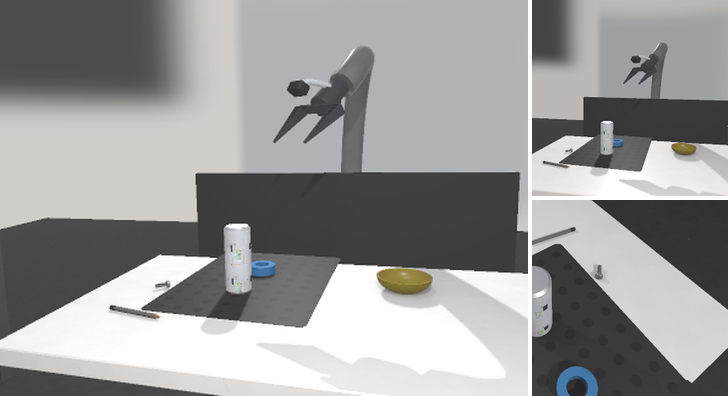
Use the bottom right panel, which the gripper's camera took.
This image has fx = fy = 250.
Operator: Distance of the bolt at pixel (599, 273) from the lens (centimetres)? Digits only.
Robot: 48.7
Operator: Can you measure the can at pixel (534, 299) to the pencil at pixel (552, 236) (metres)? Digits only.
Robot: 0.264
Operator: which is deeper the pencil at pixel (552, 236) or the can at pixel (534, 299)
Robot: pencil
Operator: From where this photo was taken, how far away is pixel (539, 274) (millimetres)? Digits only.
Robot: 312
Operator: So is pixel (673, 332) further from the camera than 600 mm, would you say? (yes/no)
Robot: no
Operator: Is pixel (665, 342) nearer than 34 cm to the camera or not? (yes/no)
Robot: no
